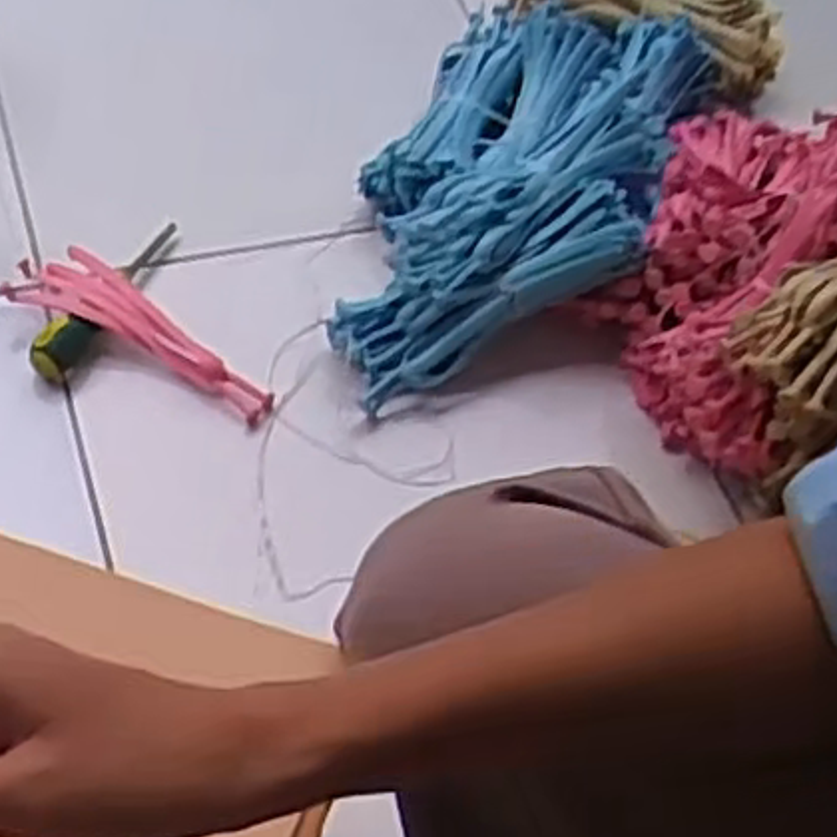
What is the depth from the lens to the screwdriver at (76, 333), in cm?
91.4
